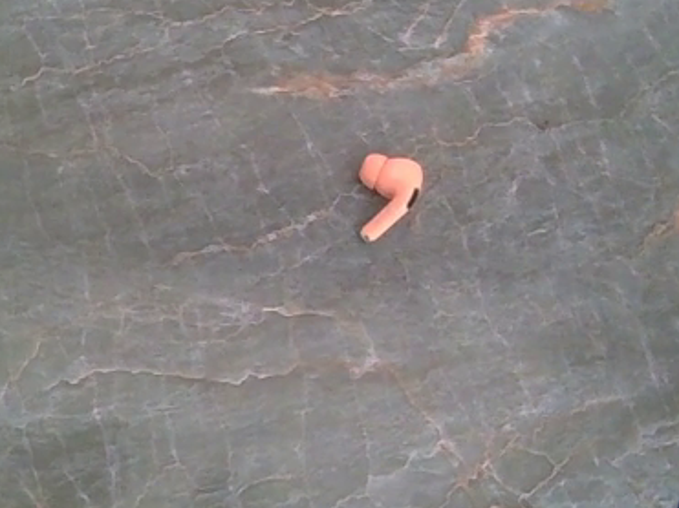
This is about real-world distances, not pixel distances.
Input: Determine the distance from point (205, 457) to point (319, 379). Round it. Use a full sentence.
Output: distance from point (205, 457) to point (319, 379) is roughly 4 centimeters
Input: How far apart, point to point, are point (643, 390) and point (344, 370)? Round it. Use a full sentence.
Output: The direct distance between point (643, 390) and point (344, 370) works out to 12 centimeters.
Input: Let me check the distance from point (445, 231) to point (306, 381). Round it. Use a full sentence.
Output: A string stretched from point (445, 231) to point (306, 381) would measure 8 centimeters.
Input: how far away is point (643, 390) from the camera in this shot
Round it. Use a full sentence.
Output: Point (643, 390) appears at a camera distance of 28 centimeters.
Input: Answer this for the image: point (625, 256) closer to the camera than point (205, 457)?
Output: No.
